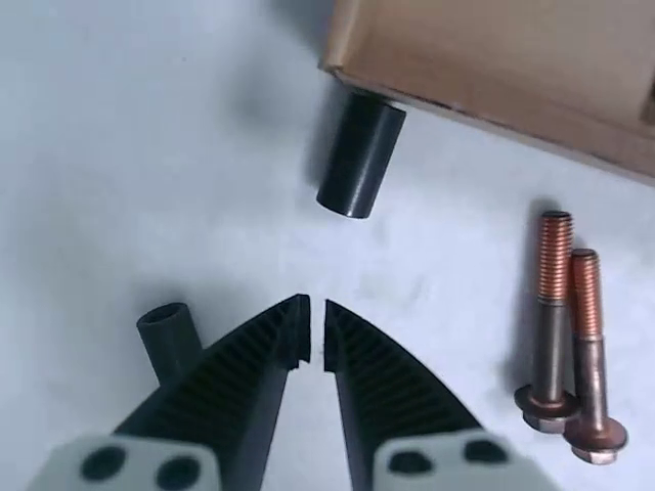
What's the distance to the black sleeve at (360, 153) from the camera position, in millimeters? Format: JSON Answer: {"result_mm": 142}
What's the distance to the point at (422, 204) from the camera position, in millimeters? Format: JSON Answer: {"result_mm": 159}
What's the distance to the point at (159, 176) from the camera position, in millimeters? Format: JSON Answer: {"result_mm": 165}
What's the distance to the point at (139, 447) from the camera position, in millimeters? Format: JSON Answer: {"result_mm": 74}
What's the distance to the point at (162, 122) from the camera position, in millimeters? Format: JSON Answer: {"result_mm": 158}
What's the distance to the point at (513, 353) from the camera position, in millimeters? Format: JSON Answer: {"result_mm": 175}
I'd like the distance from the camera to the point at (444, 299). In millimeters, please. Format: JSON Answer: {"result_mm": 170}
If I drew a straight line from the point at (139, 447) to the black sleeve at (360, 153), how long would it be, in millimeters? Format: JSON Answer: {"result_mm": 99}
